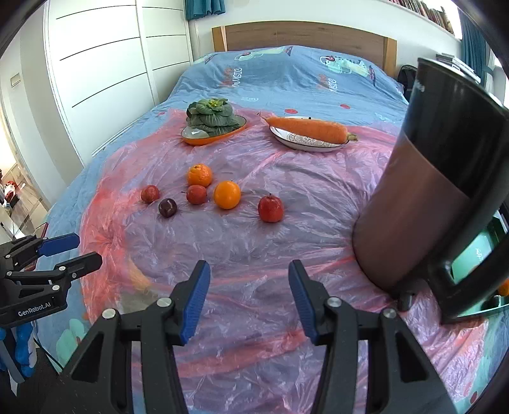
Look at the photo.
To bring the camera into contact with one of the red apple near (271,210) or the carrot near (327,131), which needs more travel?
the carrot
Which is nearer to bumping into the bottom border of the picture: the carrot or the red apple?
the red apple
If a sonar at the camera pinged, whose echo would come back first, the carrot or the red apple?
the red apple
